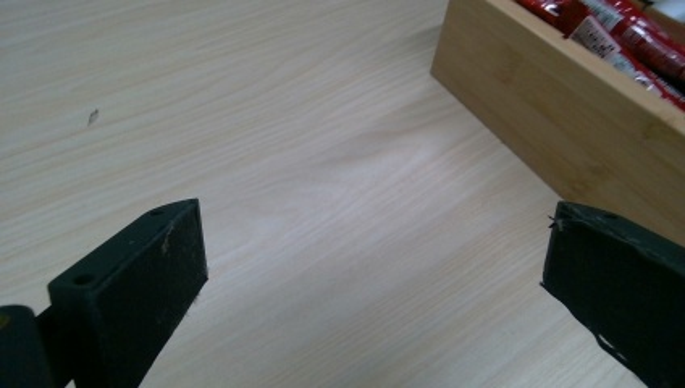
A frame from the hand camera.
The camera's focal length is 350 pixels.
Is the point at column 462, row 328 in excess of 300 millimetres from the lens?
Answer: No.
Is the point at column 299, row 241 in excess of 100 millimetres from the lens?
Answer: Yes.
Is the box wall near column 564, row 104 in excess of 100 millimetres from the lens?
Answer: Yes.
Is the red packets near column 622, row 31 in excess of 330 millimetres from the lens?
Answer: No.
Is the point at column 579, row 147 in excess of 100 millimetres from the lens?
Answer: Yes.
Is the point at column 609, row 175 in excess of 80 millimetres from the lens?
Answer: Yes.
